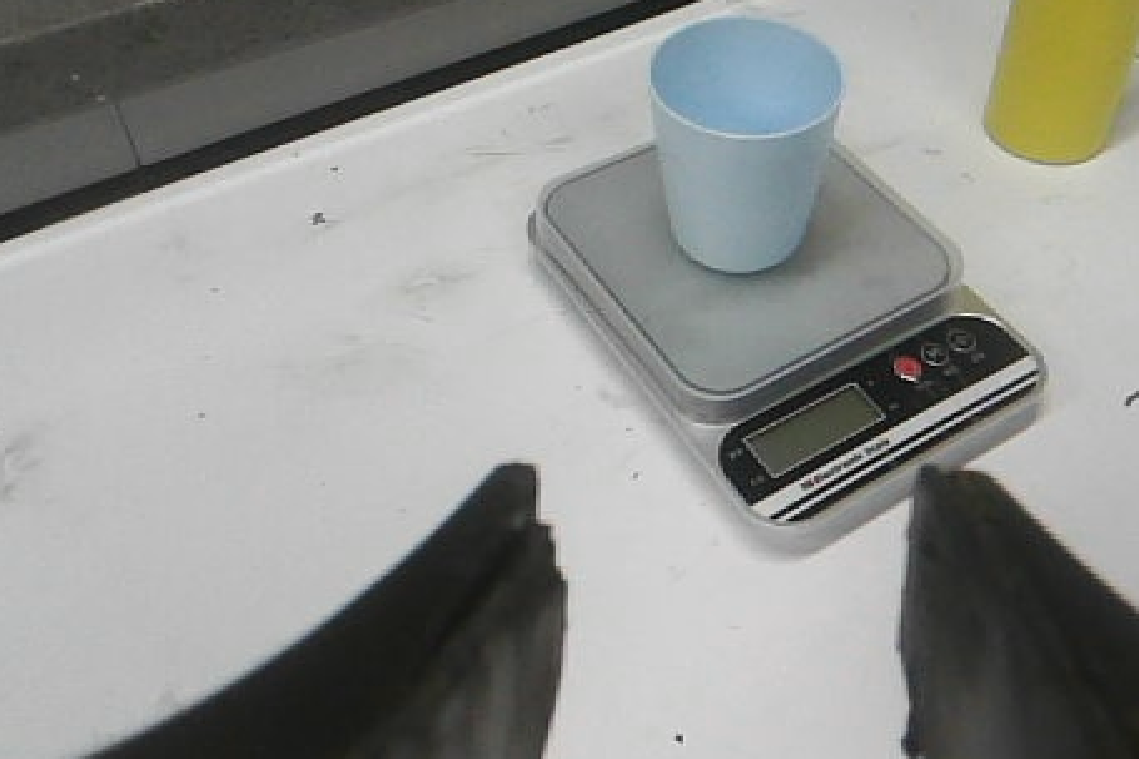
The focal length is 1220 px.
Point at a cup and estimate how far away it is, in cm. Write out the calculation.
Location: (742, 86)
Edge pixels: (747, 18), (747, 271)
Span in the image = 271 - 18 = 253 px
Actual span: about 10.1 cm
Depth = focal length * actual span / span in the image = 1220 * 10.1 / 253 = 48.7 cm
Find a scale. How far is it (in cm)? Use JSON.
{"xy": [837, 369], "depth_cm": 48.8}
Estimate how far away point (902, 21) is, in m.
0.713
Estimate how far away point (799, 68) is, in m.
0.485
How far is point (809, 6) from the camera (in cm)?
71.9
